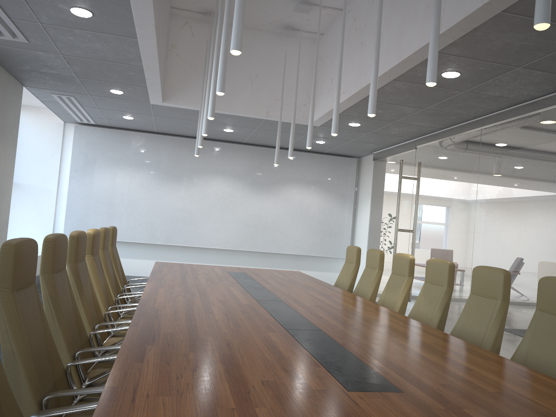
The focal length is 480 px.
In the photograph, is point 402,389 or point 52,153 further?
point 52,153

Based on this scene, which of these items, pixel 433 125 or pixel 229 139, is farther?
pixel 229 139

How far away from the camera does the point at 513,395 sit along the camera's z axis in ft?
7.40

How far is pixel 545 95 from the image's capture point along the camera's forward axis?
599 cm

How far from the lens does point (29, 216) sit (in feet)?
34.4

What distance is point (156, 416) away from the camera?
5.45 feet

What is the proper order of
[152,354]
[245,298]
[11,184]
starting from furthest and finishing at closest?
[11,184]
[245,298]
[152,354]

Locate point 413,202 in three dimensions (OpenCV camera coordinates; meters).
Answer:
(2.57, -0.11, 9.14)

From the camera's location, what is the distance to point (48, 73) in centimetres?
691

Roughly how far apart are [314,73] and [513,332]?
13.8 feet

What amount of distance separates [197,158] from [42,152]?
132 inches

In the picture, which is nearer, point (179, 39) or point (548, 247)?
point (548, 247)

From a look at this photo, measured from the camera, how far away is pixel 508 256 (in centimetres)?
644

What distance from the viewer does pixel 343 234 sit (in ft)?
38.8

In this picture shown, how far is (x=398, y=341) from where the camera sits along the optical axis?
3197mm

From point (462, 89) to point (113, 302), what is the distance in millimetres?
4861

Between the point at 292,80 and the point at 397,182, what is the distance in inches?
123

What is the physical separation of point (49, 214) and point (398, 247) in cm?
750

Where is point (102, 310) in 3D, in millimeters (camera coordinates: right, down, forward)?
(-1708, 995, 4682)

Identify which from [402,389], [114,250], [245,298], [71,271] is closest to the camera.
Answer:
[402,389]

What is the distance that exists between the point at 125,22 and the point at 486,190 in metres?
5.33

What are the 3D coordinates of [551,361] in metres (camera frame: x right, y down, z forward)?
(1.83, 1.03, 3.22)

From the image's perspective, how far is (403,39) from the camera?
5.22 meters
